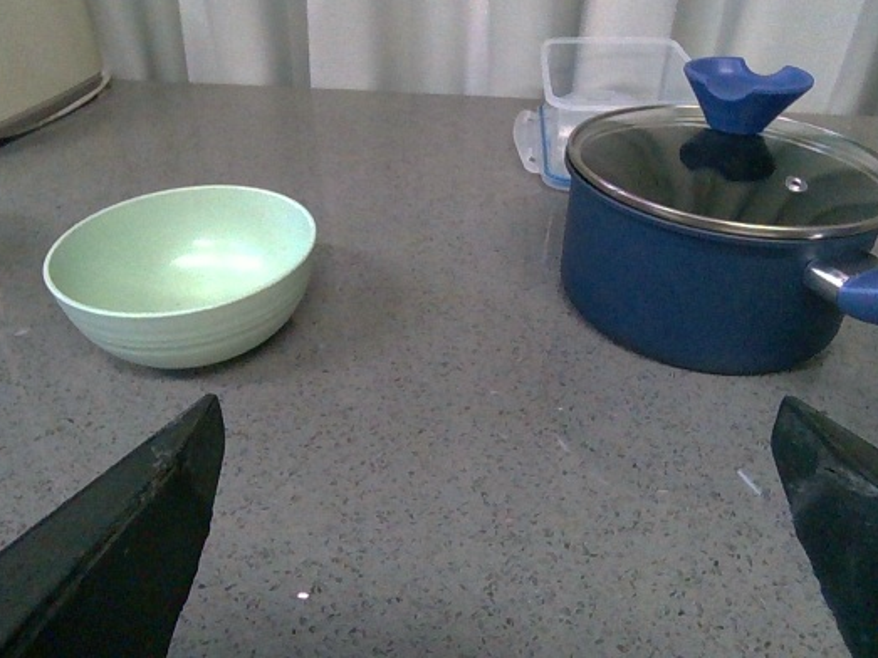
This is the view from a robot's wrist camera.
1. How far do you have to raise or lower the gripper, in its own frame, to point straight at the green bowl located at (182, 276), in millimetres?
down by 140 millimetres
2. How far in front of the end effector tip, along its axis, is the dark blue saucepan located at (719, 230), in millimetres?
193 millimetres
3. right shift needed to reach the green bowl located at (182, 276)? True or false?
false
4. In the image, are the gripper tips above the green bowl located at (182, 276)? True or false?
false
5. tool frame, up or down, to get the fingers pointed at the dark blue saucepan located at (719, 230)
down
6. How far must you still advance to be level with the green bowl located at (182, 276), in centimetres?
27.0 centimetres
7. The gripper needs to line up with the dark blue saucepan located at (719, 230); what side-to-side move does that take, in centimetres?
right by 12.2 centimetres
